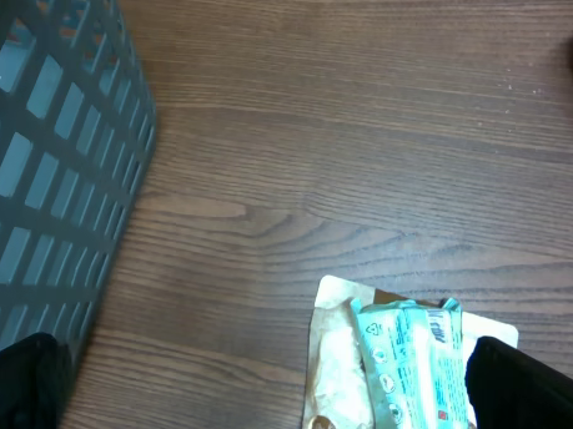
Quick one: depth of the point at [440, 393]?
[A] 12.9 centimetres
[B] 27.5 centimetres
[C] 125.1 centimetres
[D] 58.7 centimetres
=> B
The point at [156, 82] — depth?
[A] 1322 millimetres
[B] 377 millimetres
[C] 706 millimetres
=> B
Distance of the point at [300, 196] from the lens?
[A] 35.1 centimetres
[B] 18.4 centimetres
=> A
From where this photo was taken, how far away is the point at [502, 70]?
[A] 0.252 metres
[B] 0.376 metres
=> B
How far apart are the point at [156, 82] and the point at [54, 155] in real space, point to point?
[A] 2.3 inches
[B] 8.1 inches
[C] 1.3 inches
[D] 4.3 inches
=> B
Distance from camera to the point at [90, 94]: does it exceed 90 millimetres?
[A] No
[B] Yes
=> B
